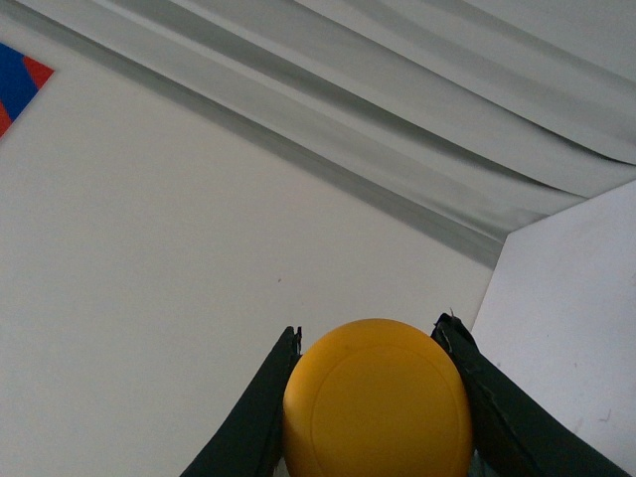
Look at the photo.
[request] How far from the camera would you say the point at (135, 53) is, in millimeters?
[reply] 788 millimeters
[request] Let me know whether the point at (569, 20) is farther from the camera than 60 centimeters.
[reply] Nope
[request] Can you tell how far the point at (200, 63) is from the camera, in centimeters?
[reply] 72 centimeters
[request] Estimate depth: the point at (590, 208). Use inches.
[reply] 25 inches
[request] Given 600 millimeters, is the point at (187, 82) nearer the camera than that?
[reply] Nope
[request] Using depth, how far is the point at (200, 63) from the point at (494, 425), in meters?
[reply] 0.78 meters
